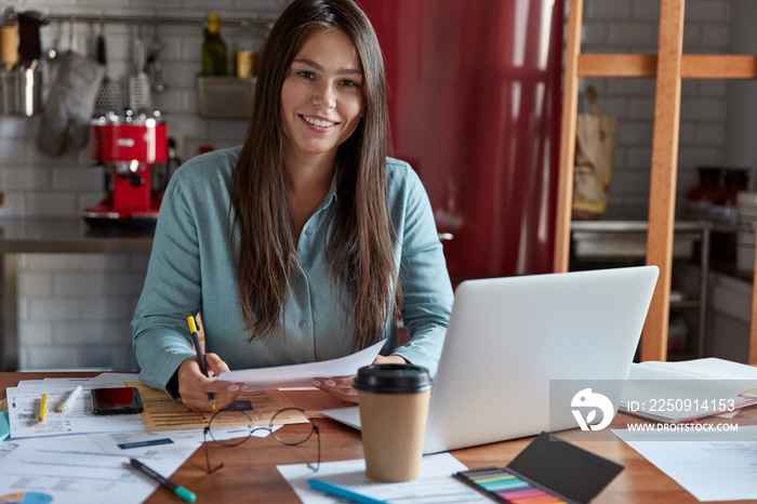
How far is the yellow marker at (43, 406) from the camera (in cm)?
130.3
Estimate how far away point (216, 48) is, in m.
3.566
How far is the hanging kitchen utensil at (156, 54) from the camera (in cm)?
361.9
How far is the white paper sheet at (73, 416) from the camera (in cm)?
129.6
